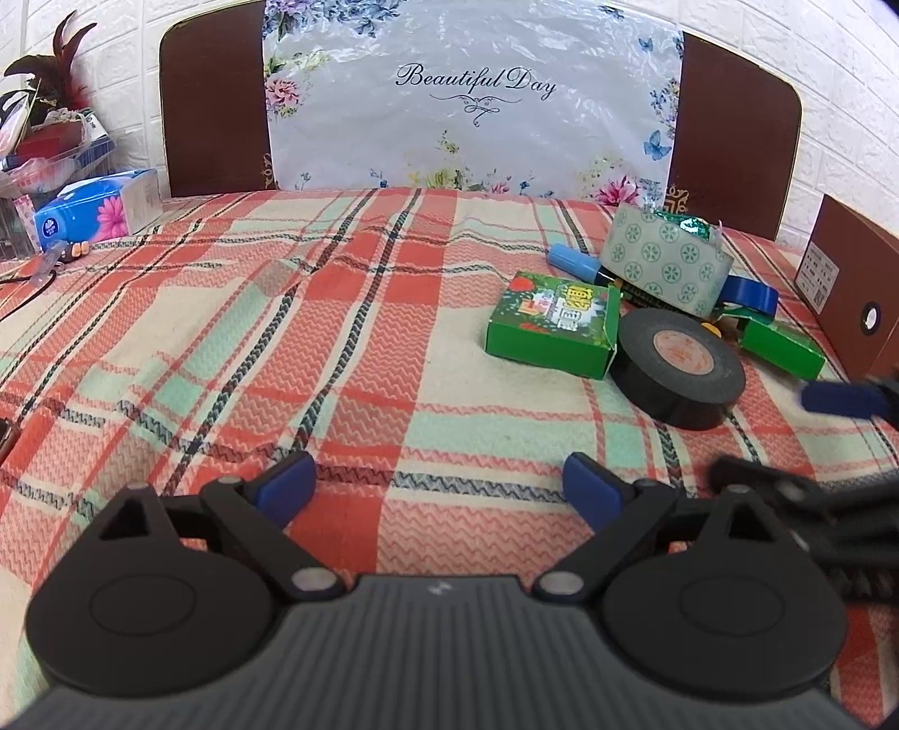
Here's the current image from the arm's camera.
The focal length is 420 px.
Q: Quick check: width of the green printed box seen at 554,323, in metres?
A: Probably around 0.062 m.
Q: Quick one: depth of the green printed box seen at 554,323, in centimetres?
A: It's roughly 19.7 cm from the lens.
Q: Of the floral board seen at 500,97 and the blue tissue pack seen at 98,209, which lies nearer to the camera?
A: The blue tissue pack is in front.
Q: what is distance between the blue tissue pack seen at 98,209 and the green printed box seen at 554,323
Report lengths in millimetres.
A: 429 mm or so.
